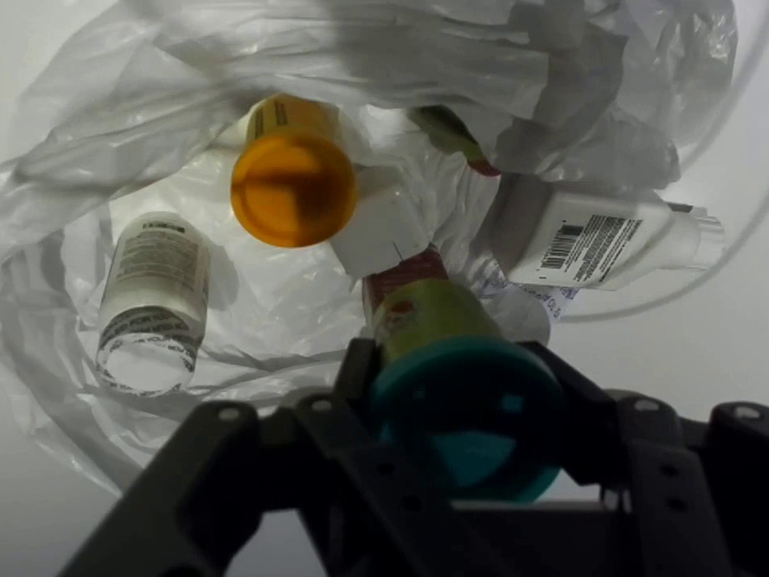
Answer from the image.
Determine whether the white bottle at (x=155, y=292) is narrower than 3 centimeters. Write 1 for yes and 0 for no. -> 0
